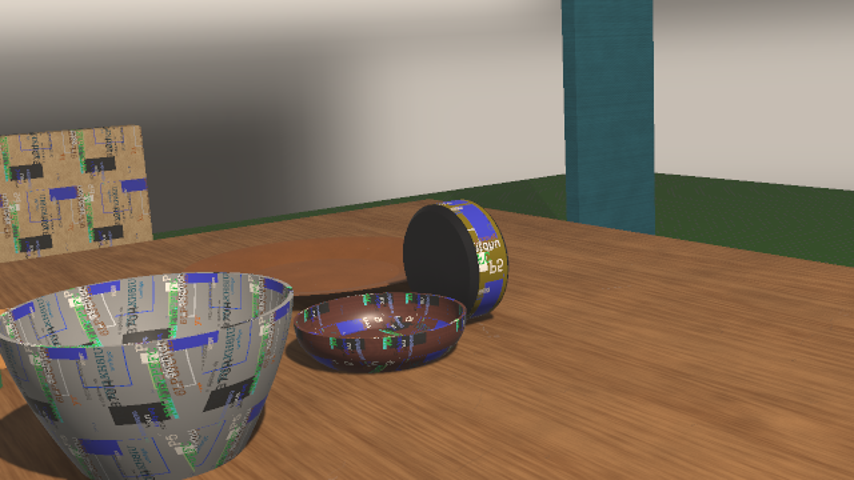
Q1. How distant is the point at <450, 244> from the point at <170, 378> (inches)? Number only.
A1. 11

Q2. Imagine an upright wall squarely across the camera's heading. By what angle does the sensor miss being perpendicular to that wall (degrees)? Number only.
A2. 79

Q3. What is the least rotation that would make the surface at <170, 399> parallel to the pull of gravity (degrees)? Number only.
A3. 20

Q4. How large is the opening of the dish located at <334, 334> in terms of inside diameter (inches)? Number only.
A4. 4

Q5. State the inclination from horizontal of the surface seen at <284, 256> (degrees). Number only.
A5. 15

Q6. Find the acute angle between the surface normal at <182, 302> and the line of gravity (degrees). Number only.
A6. 75

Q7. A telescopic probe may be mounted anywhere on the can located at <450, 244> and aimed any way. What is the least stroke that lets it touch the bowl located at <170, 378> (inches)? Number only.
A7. 7

